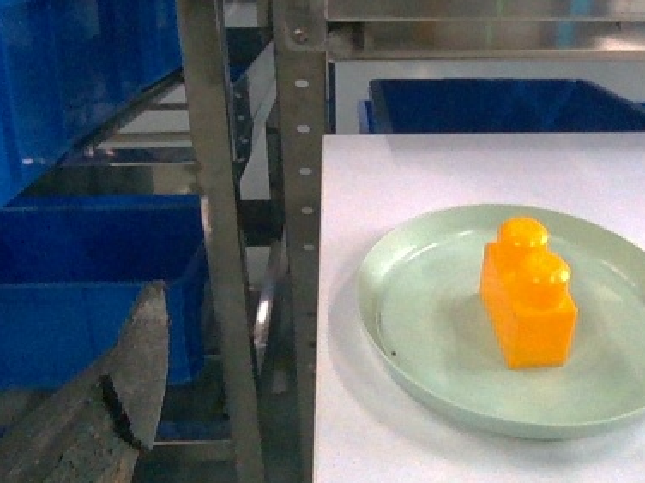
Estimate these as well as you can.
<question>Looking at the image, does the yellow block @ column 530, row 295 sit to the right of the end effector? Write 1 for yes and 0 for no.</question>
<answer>1</answer>
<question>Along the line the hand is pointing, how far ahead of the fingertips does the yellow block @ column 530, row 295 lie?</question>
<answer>Approximately 19.0 cm</answer>
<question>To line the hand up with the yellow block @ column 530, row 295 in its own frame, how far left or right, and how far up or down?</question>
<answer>Right: 6.4 cm, down: 13.8 cm</answer>
